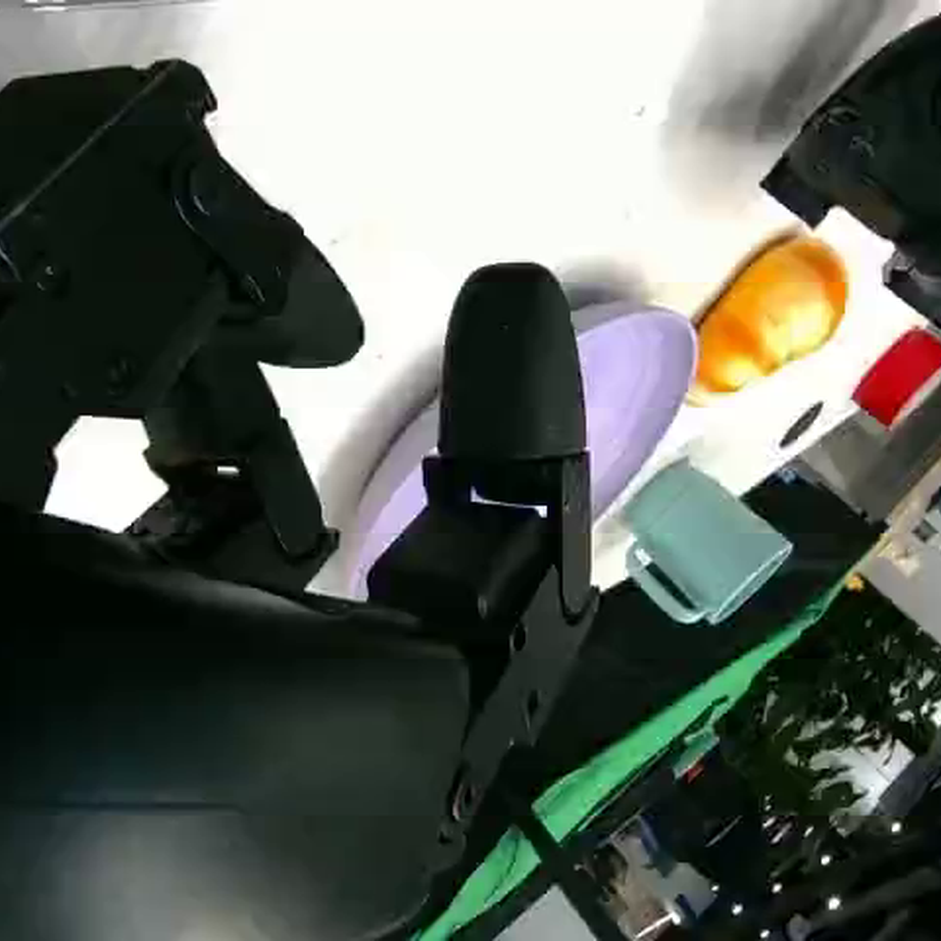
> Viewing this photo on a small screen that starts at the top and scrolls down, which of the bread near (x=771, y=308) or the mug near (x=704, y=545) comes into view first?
The bread.
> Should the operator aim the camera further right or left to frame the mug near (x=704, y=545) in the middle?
Right.
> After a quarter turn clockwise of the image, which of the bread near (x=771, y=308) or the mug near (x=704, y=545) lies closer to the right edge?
The bread.
